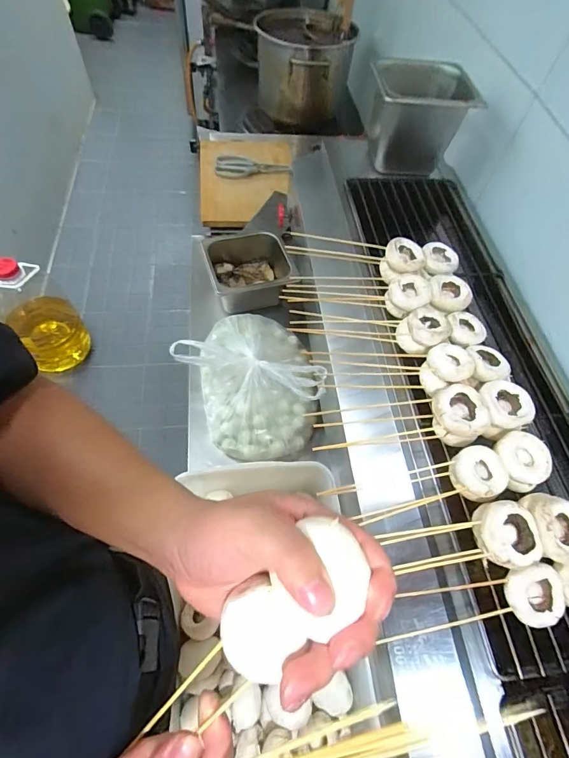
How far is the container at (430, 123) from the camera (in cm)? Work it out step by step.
Edge pixels: (371, 104), (486, 104)
Actual size ~ 21.4 cm
Size in the image = 486 - 371 = 115 px
Focal length ~ 380 px
Depth = focal length * actual size / size in the image = 380 * 21.4 / 115 = 70.7 cm
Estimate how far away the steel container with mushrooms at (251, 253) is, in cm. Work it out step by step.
Edge pixels: (208, 274), (297, 274)
Actual size ~ 18.8 cm
Size in the image = 297 - 208 = 89 px
Depth = focal length * actual size / size in the image = 380 * 18.8 / 89 = 80.3 cm
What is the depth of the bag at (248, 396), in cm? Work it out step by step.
Edge pixels: (227, 316), (292, 457)
Actual size ~ 27.1 cm
Size in the image = sqrt((292 - 227)**2 + (457 - 316)**2) = 155 px
Depth = focal length * actual size / size in the image = 380 * 27.1 / 155 = 66.4 cm
